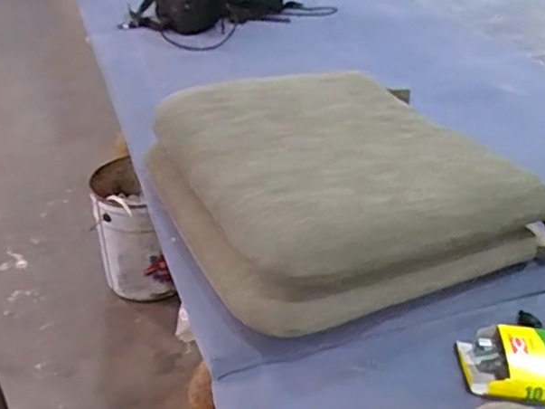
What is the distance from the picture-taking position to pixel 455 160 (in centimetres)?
72.3

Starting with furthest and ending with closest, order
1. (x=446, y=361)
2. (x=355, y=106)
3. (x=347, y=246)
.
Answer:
(x=355, y=106) > (x=446, y=361) > (x=347, y=246)

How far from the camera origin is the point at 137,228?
5.299 ft

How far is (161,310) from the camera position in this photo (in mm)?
1854

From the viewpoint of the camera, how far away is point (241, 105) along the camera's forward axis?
0.81m

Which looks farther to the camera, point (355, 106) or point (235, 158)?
point (355, 106)

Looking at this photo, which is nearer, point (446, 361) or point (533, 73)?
point (446, 361)

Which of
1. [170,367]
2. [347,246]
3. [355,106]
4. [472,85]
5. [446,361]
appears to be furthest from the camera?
[170,367]

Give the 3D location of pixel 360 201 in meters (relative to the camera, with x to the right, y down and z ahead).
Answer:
(0.091, -0.003, 0.607)

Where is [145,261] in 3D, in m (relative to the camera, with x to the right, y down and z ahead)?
(-0.372, 0.169, 1.732)

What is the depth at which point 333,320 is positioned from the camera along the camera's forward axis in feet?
2.06

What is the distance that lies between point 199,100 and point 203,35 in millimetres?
733

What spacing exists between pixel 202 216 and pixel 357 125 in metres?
0.26

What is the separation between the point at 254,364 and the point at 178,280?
18.9 centimetres

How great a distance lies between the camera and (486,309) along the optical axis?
712 millimetres

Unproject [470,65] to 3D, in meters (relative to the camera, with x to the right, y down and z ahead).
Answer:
(0.439, -0.307, 1.298)

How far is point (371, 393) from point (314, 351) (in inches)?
3.04

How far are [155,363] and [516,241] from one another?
3.758ft

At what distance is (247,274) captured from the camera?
1.994 ft

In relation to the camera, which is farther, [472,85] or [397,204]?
[472,85]

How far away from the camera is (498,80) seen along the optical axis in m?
1.26

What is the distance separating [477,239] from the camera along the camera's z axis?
65.5cm

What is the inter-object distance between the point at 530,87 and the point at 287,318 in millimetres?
924
